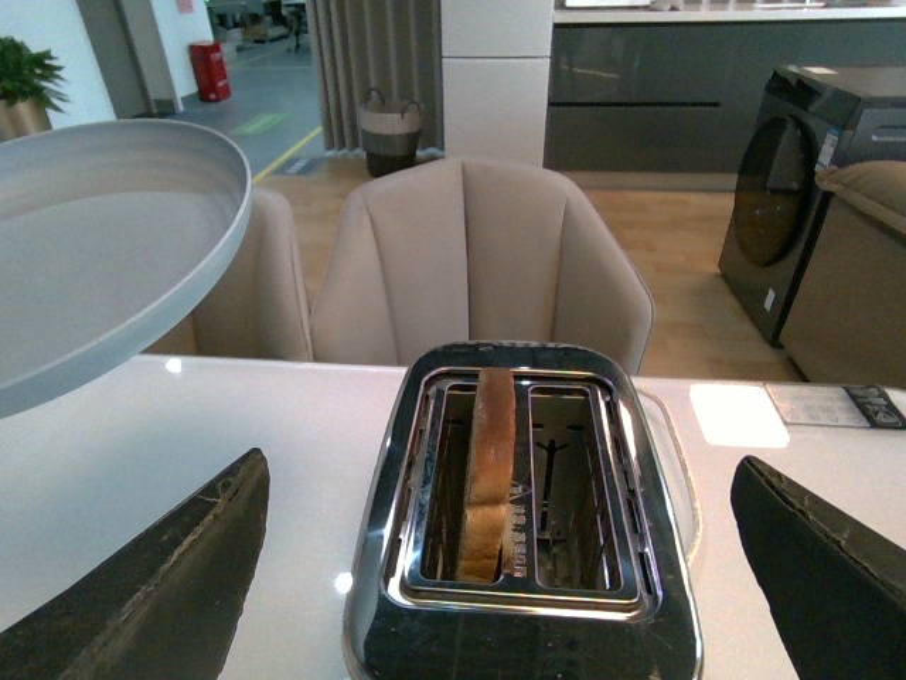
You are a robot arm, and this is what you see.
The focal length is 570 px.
**Should you shift left or right to be lined up with the chrome toaster at (524,624)?
A) right B) left**
A)

**would 1.4in of forward travel leave the gripper short of the chrome toaster at (524,624)
A) No B) Yes**
B)

